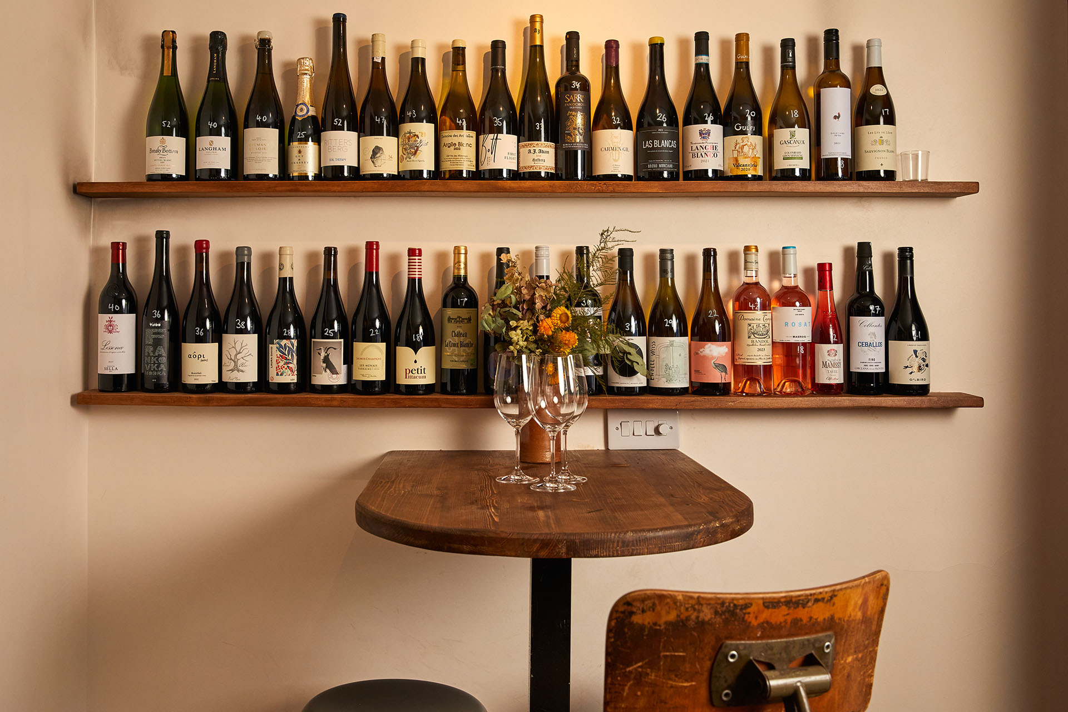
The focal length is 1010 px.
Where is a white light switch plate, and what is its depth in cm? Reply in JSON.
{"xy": [642, 429], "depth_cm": 212.4}
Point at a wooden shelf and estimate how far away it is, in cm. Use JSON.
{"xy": [485, 404], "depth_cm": 201.2}
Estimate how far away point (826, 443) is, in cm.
215.5
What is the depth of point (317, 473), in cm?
214.6
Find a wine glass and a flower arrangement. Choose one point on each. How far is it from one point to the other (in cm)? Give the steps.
Wine glass: at (553, 407), depth ≈ 169.6 cm
Flower arrangement: at (554, 313), depth ≈ 178.6 cm
Offset across the image ≈ 16.2 cm
Depth offset = 178.6 − 169.6 = 9.0 cm
Total distance = √(offset across the image² + depth offset²) = √(16.2² + 9.0²) = 18.5 cm
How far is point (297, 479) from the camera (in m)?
2.146
